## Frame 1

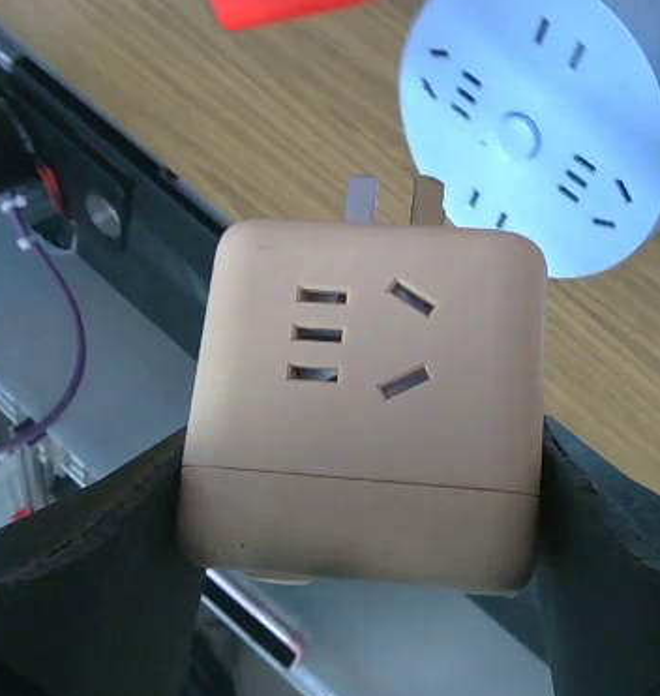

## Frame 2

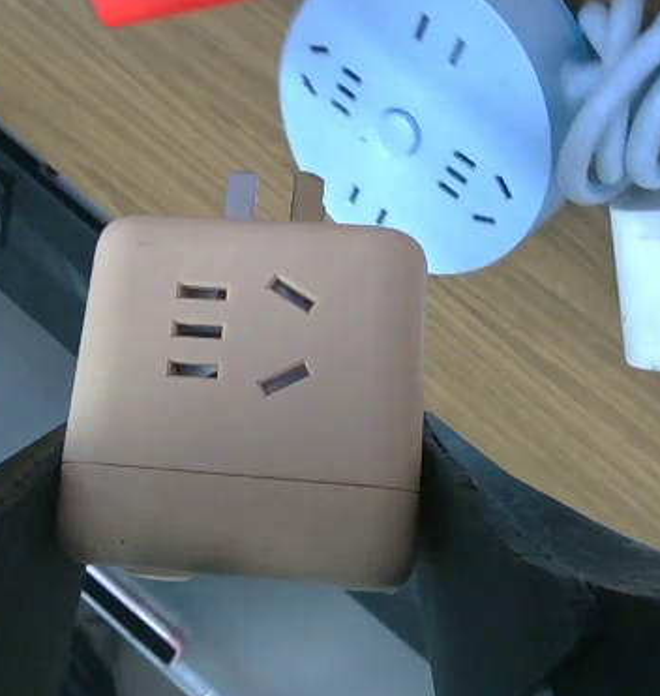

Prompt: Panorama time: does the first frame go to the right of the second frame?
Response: No.

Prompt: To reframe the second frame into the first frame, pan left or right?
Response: Left.

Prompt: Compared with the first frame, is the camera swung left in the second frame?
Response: No.

